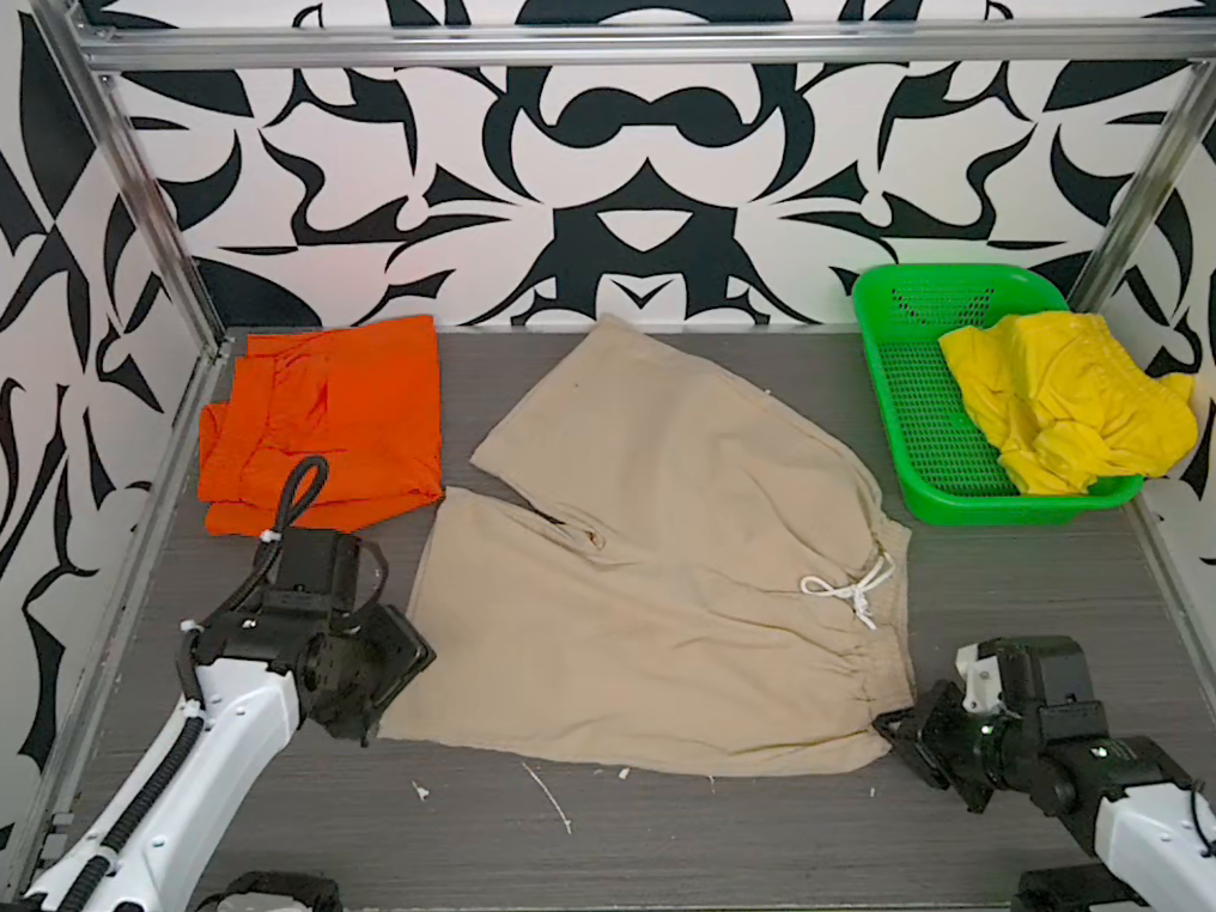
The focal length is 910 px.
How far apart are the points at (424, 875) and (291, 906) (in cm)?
20.6
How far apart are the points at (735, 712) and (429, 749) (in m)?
0.30
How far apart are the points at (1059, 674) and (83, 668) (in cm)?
96.0
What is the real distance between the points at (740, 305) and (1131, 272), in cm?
49.7
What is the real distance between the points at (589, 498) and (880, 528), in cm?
33.1
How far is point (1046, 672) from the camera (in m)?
0.68
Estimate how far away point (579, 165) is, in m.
1.10
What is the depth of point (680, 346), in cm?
123.7
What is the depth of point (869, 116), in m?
1.05
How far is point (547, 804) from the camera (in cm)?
84.9
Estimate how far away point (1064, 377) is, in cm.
101.6
